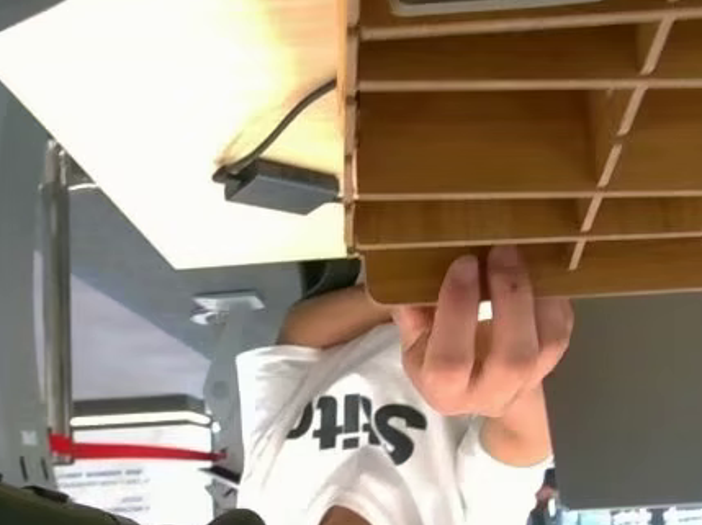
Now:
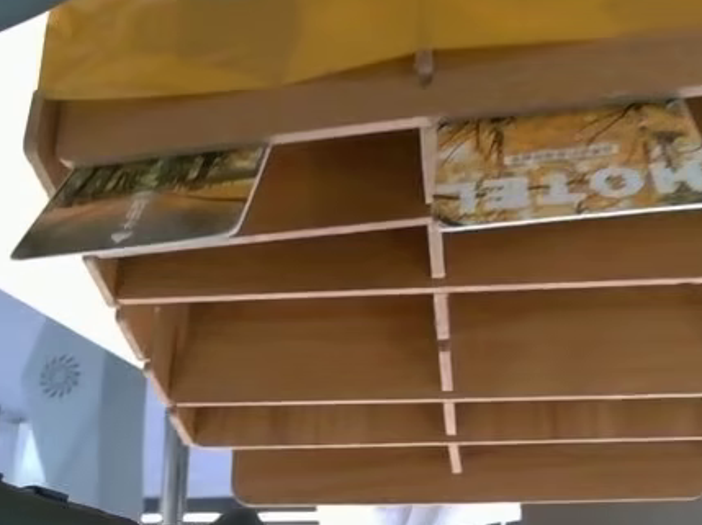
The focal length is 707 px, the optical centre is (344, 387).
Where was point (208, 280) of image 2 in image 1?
[454, 74]
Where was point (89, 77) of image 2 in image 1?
out of view
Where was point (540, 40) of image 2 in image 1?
out of view
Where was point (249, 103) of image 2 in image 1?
out of view
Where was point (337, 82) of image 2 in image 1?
out of view
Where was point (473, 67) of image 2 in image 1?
out of view
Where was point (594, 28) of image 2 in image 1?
out of view
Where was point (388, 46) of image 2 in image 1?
out of view
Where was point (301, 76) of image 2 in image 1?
out of view
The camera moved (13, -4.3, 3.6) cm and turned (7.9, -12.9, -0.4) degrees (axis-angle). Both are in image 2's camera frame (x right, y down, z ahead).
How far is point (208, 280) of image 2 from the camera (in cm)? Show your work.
In image 1: (454, 74)
Lens distortion: small
Without the rotation = (454, 74) rotated by (-7.9, 12.9, 0.4) degrees = (618, 171)
Shift in x = 618 - 208 = 410 px
Pixels from centre = 618 - 344 = 274 px
Depth = (focal length · move right - pixels from centre · move ahead) / shift = (707 · 13 - 274 · 3.6) / 410 = (9191 - 986.4) / 410 = 8204.6 / 410 = 20.0 cm
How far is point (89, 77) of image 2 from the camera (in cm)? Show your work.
In image 1: out of view, so can't triangulate
Estimated depth ≈ 17.1 cm
